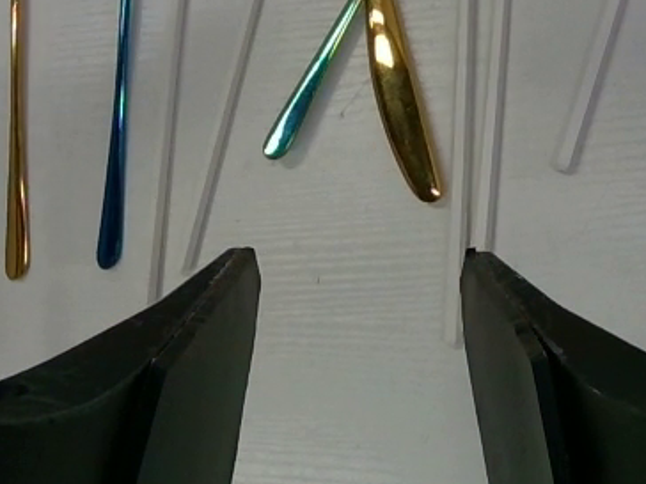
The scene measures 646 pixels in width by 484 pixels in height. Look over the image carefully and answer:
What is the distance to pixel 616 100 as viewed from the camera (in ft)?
0.832

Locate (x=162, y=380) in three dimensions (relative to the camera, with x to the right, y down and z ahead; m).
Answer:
(-0.019, 0.016, 0.087)

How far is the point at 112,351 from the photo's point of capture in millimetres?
92

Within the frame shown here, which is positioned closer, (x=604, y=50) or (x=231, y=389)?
(x=231, y=389)

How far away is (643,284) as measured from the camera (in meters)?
0.254

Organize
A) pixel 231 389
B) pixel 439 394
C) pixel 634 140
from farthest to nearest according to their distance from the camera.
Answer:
1. pixel 439 394
2. pixel 634 140
3. pixel 231 389

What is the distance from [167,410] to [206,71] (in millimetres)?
235

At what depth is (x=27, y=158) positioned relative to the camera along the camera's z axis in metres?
0.329

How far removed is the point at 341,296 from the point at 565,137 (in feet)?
0.354

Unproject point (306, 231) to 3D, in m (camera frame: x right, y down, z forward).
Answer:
(-0.007, -0.005, 0.291)

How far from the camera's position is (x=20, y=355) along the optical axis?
1.092 ft

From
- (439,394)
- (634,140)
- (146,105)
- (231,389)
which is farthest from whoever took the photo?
(146,105)

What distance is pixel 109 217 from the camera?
0.315 meters

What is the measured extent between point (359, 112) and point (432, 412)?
122 mm

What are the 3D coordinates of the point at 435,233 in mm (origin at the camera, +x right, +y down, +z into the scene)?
(45, -4, 276)

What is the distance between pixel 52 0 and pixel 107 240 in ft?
0.383

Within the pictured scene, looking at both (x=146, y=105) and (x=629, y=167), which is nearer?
(x=629, y=167)

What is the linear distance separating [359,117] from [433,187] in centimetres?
4.2

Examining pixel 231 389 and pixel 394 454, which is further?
pixel 394 454

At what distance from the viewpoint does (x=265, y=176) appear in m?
0.295

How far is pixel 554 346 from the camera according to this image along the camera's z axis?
90mm

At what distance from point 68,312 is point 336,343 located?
126 mm

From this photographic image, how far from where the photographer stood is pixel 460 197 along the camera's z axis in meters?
0.268
